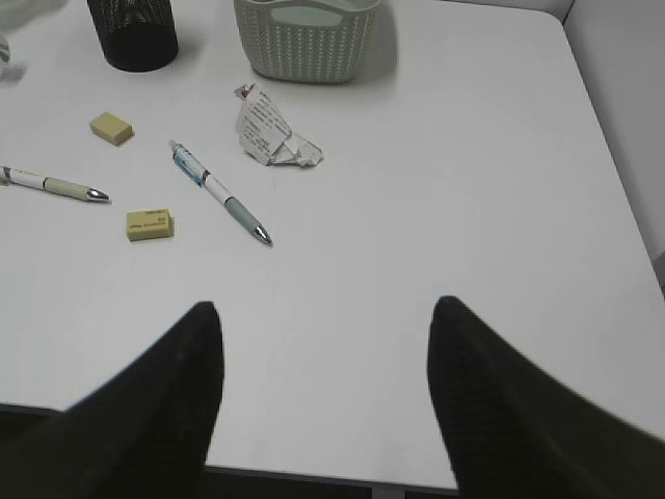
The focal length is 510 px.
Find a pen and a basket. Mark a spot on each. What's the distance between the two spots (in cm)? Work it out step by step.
Pen: at (194, 171), depth: about 44.3 cm
Basket: at (296, 41), depth: about 48.6 cm
Difference in the image plane: about 15.4 cm
Depth difference = 48.6 - 44.3 = 4.3 cm
Distance = sqrt(difference in the image plane^2 + depth difference^2) = sqrt(15.4^2 + 4.3^2) = 16.0 cm
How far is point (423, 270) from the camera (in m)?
0.40
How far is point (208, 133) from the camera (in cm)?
48.0
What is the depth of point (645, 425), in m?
0.34
